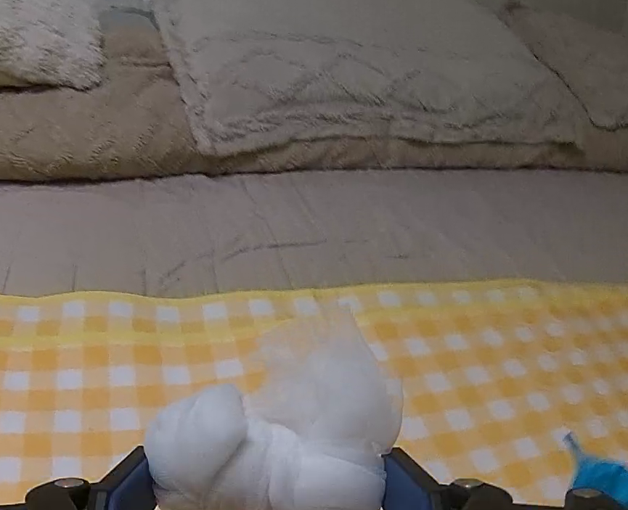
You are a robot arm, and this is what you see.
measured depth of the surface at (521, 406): 0.396 m
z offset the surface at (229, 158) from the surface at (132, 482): 0.580 m
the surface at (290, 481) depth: 0.130 m
